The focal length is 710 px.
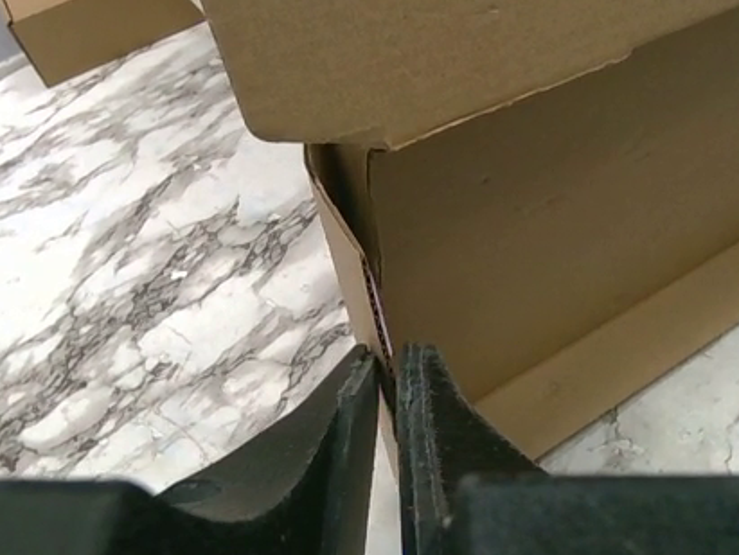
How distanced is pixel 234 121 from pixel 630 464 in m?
0.31

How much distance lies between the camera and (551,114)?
0.632 ft

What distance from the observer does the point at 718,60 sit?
0.705 feet

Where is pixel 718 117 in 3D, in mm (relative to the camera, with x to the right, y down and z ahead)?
(118, -54, 230)

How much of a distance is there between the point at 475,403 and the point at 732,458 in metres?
0.09

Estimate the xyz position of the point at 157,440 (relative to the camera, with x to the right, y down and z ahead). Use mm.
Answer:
(-85, 66, 290)

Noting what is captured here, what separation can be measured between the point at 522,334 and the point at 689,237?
0.263 ft

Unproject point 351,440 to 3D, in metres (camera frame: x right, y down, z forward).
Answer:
(-0.003, 0.025, 0.111)

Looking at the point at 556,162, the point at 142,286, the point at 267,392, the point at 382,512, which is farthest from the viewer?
the point at 142,286

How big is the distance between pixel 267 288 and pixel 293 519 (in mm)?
272

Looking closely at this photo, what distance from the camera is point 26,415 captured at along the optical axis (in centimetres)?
31.4

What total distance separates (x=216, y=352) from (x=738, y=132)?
0.23 metres

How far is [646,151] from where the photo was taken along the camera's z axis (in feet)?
0.72

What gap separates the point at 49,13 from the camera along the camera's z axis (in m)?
0.49

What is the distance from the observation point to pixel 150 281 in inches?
14.01

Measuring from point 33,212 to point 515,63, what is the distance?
14.29 inches

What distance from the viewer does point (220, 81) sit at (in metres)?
0.47

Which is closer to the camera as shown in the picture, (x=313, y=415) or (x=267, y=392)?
(x=313, y=415)

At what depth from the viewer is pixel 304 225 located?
1.179 feet

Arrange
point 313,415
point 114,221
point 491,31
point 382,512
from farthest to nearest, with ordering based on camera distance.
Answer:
point 114,221 → point 382,512 → point 491,31 → point 313,415

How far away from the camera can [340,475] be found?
3.91 inches

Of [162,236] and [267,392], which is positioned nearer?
[267,392]

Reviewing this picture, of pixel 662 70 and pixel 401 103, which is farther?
pixel 662 70
